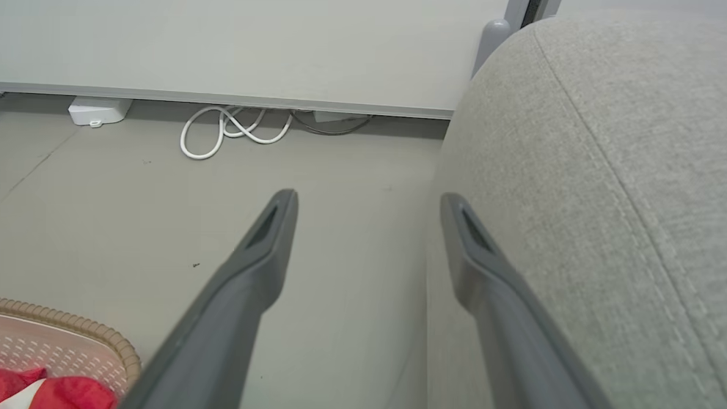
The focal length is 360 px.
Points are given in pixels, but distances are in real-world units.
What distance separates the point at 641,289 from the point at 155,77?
72.2 cm

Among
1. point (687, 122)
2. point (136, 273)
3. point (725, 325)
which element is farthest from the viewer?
point (136, 273)

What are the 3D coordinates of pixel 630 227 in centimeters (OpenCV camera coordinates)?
(9.5, 0.8, 12.4)

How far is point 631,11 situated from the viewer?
9.82 inches

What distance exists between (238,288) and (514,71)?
23.4 cm

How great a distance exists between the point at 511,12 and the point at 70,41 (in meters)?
0.71

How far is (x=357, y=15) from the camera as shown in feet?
1.70

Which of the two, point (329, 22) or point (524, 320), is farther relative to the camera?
point (329, 22)

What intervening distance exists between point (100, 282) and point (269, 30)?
0.43 meters

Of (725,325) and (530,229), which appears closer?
(725,325)

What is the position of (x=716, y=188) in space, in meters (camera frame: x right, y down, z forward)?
(0.123, -0.005, 0.118)

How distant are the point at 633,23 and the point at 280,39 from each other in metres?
0.48

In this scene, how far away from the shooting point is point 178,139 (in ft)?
2.19

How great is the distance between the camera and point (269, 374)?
406 millimetres

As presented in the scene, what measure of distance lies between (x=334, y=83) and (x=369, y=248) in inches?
11.44

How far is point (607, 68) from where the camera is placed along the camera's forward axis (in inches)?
7.30

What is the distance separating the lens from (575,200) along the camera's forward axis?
0.15 meters

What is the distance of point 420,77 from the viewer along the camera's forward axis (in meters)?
0.59

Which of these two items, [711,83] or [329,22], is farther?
[329,22]

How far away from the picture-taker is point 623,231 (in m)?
0.12

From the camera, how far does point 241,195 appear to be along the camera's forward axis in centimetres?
58.0

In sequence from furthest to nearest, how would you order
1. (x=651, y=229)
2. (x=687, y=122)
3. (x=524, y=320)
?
(x=687, y=122) → (x=651, y=229) → (x=524, y=320)

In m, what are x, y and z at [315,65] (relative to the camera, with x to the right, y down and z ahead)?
(-0.080, -0.230, 0.583)
